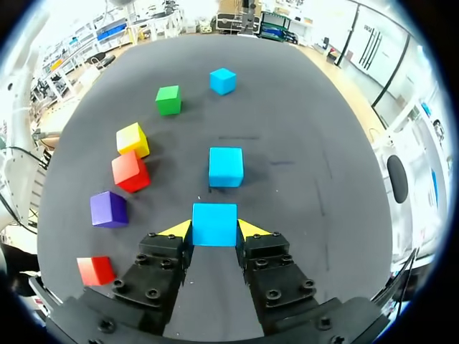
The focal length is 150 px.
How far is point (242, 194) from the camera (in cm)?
15.3
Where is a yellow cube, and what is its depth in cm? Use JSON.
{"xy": [131, 139], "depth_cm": 14.3}
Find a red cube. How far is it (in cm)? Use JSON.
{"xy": [131, 177], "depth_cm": 12.6}
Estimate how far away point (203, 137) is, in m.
0.183
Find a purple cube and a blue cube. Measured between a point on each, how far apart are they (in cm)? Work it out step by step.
Purple cube: pixel (109, 213), depth ≈ 10.7 cm
Blue cube: pixel (214, 221), depth ≈ 9.4 cm
Difference in the image plane ≈ 9.8 cm
Depth difference = 10.7 - 9.4 = 1.3 cm
Straight-line distance = √(difference in the image plane² + depth difference²) = √(9.8² + 1.3²) = 9.9 cm
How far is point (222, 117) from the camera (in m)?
0.198
